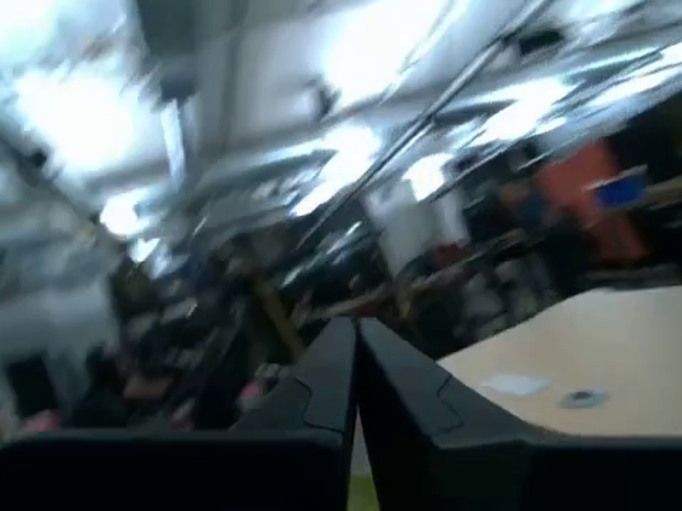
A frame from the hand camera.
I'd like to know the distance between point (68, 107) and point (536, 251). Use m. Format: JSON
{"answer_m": 4.28}

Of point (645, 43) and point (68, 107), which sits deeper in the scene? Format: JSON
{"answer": "point (645, 43)"}

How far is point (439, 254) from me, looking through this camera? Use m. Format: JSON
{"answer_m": 5.40}

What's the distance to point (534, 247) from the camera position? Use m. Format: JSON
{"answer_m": 4.65}

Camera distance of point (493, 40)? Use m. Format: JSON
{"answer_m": 4.29}

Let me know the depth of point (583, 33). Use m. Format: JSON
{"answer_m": 4.43}

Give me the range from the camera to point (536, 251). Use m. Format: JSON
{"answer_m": 4.64}

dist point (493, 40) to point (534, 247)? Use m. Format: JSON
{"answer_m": 1.99}

